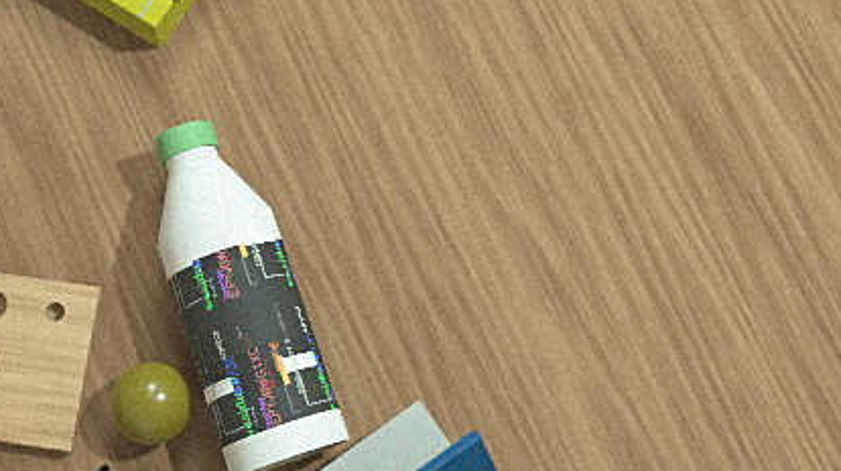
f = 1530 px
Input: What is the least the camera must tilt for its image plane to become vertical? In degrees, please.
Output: about 78°
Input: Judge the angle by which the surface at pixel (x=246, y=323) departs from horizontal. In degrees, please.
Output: about 1°
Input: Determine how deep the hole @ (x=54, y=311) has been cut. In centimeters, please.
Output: about 1 cm
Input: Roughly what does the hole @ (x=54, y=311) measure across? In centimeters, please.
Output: about 1 cm
